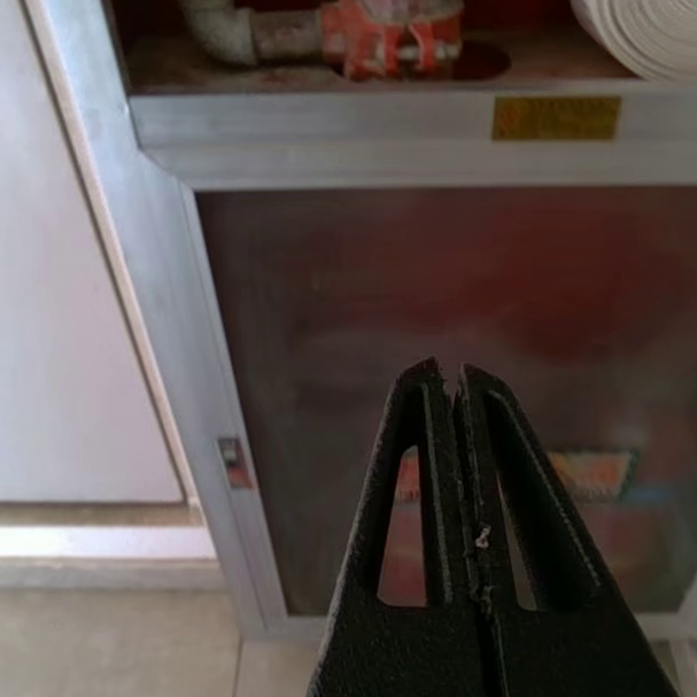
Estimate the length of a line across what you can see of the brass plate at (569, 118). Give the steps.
True span ≈ 9.3 cm
Edges: (493, 118), (618, 118)
Span in the image = 618 − 493 = 125 px
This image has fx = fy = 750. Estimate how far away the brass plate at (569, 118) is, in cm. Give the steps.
Distance = focal length × true span / span in the image = 750 × 9.3 / 125 = 55.8 cm
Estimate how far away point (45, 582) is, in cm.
133.7
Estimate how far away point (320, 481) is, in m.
0.86
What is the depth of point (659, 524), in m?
0.92
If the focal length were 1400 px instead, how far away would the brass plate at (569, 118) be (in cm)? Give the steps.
Distance = focal length × true span / span in the image = 1400 × 9.3 / 125 = 104.2 cm
